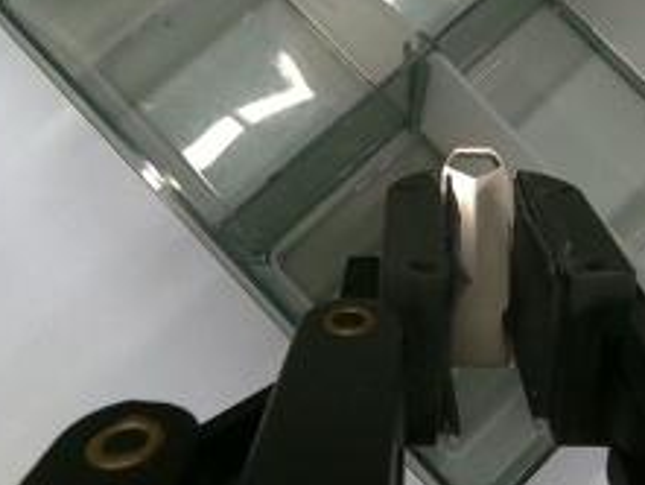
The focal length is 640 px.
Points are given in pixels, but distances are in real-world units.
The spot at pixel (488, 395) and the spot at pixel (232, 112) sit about 3.5 inches from each other.
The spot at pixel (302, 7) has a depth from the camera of 6.0 inches.
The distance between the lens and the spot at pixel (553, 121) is 5.8 inches.
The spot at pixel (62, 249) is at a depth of 6.1 inches.
